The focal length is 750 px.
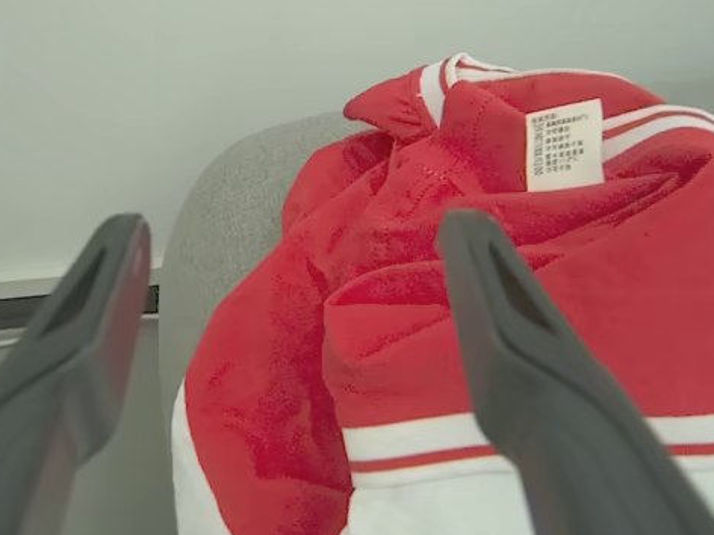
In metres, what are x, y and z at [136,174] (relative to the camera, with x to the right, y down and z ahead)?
(-0.174, -0.073, 0.581)

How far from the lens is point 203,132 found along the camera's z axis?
0.57 metres

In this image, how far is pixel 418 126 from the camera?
0.28 metres

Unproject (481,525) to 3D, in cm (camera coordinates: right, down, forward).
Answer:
(3.2, 6.7, 21.2)

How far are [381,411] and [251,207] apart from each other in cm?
16.9

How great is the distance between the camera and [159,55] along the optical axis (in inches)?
20.18

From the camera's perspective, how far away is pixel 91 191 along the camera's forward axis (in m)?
0.58

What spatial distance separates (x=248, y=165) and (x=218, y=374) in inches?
5.79

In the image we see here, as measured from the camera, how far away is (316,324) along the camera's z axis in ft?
0.85

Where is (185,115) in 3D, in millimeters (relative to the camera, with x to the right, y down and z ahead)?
(-130, -116, 556)

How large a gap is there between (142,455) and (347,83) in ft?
1.05

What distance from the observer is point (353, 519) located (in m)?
0.21

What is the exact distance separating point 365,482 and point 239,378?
6.9 cm

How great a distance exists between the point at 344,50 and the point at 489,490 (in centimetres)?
40.4

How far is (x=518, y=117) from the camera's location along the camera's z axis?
24.6 centimetres

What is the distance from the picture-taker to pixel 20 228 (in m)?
0.59

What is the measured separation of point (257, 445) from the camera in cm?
25.5

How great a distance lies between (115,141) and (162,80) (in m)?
0.06
